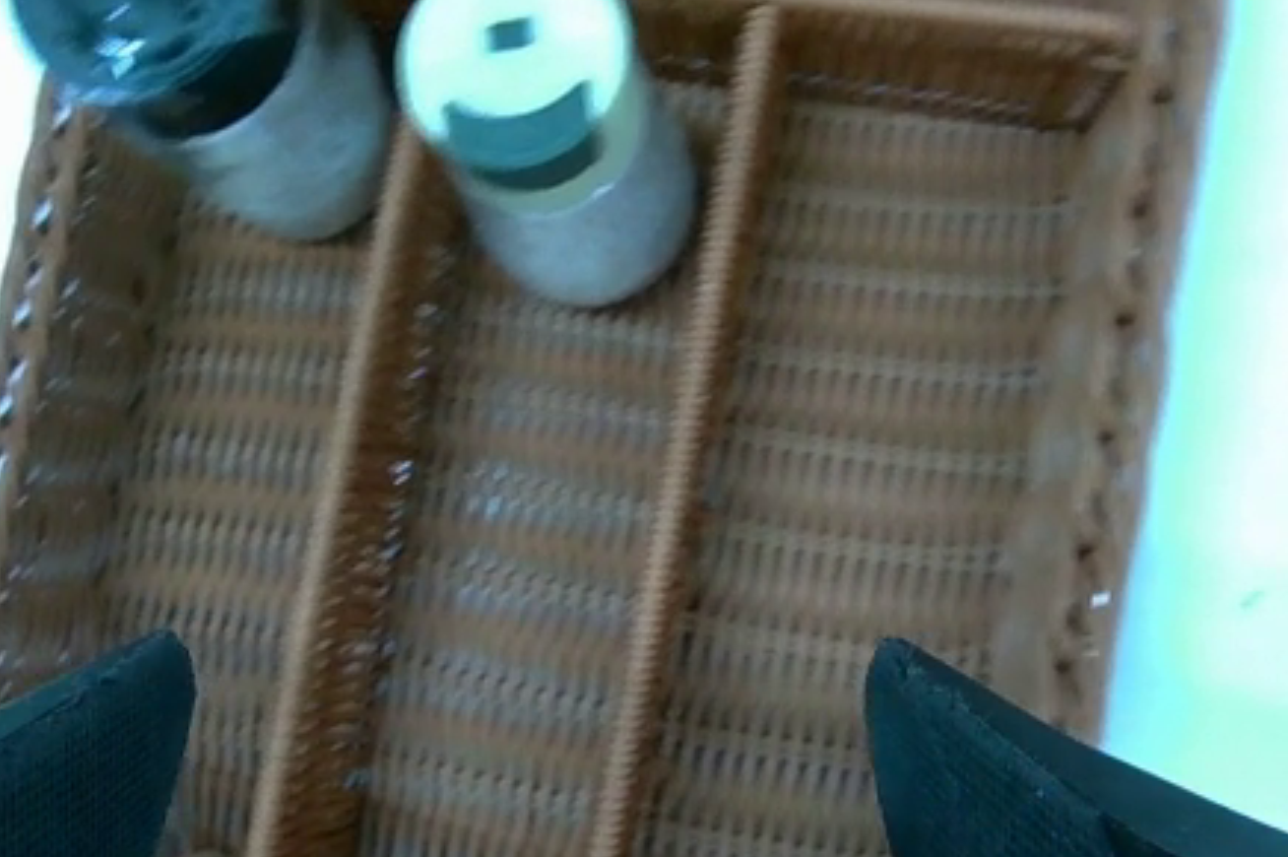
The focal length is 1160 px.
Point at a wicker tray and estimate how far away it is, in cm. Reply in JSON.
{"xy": [533, 586], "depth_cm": 33.8}
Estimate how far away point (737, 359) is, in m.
0.330
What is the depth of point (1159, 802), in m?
0.091
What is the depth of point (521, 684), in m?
0.338
